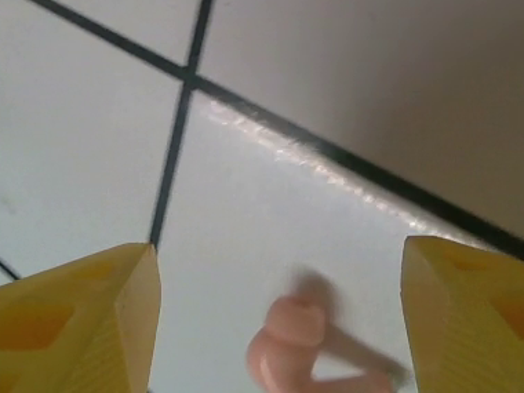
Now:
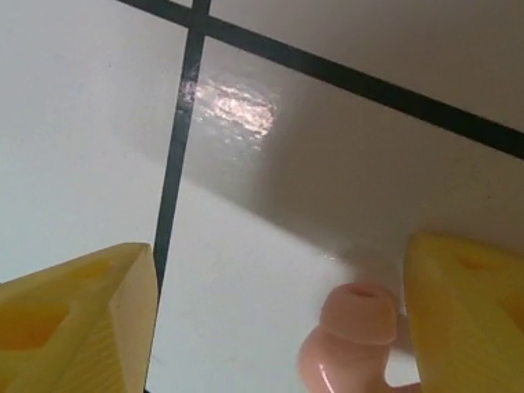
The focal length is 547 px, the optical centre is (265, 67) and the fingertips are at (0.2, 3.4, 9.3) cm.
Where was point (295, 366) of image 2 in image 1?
[244, 360]
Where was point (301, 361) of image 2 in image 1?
[248, 356]
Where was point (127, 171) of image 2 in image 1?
[127, 190]
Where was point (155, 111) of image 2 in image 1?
[152, 143]
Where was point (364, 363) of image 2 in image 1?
[297, 360]
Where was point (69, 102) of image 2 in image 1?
[85, 130]
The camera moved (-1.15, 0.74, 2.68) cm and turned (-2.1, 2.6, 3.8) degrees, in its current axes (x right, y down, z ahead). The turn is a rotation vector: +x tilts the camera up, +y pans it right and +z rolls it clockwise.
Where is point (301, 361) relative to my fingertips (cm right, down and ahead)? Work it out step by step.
In image 1: (248, 356)
Lens distortion: small
Corrected for the turn = (248, 356) rotated by (2.1, -2.6, -3.8) degrees = (242, 333)
Parallax in x = 242 - 301 = -59 px
Pixels from centre = 242 - 265 = -23 px
Depth = (focal length * move right - pixels from centre * move ahead) / parallax = (547 * (-1.15) - (-23) * 2.68) / (-59) = (-629.05 - (-61.64)) / (-59) = -567.41 / (-59) = 9.6 cm
Right of the camera = (x - centre x) * depth / focal length = (301 - 265) * 9.6 / 547 = 0.6 cm
Down from the camera = (y - centre y) * depth / focal length = (361 - 67) * 9.6 / 547 = 5.2 cm
Offset = (right, down, depth) - fingertips = (0.6, 5.2, 9.6) - (0.2, 3.4, 9.3) = (0.4, 1.8, 0.3) cm
Between the fingers? maybe
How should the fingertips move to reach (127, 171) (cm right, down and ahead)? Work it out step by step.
In image 1: (127, 190)
Lens distortion: small
Corrected for the turn = (127, 190) rotated by (2.1, -2.6, -3.8) degrees = (109, 180)
Parallax in x = 109 - 127 = -18 px
Pixels from centre = 109 - 265 = -156 px
Depth = (focal length * move right - pixels from centre * move ahead) / parallax = (547 * (-1.15) - (-156) * 2.68) / (-18) = (-629.05 - (-418.08)) / (-18) = -210.97 / (-18) = 11.7 cm
Right of the camera = (x - centre x) * depth / focal length = (127 - 265) * 11.7 / 547 = -3.0 cm
Down from the camera = (y - centre y) * depth / focal length = (171 - 67) * 11.7 / 547 = 2.2 cm
Offset = (right, down, depth) - fingertips = (-3.0, 2.2, 11.7) - (0.2, 3.4, 9.3) = (-3.2, -1.2, 2.4) cm
Between the fingers? no
